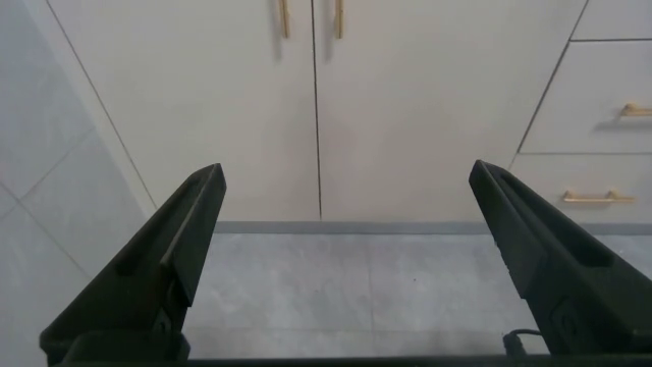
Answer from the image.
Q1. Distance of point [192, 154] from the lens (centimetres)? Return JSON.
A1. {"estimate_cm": 66.1}

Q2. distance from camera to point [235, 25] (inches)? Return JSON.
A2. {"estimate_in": 19.6}

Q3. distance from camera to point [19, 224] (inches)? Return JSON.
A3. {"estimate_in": 18.9}

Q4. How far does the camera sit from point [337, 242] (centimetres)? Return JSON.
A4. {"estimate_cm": 87.7}

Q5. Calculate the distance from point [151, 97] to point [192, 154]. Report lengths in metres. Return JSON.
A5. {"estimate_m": 0.130}

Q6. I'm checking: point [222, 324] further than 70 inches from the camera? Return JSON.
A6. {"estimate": false}

